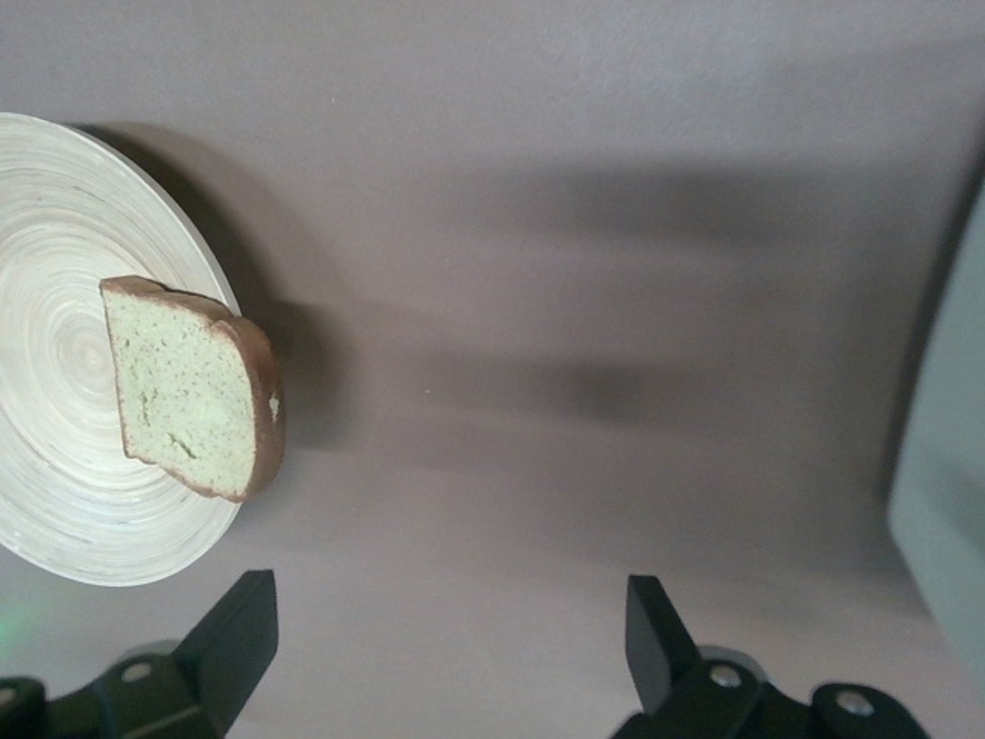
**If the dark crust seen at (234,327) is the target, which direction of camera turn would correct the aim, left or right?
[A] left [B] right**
A

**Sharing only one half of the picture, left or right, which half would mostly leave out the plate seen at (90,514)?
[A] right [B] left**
A

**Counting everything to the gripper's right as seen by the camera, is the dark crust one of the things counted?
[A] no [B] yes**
A

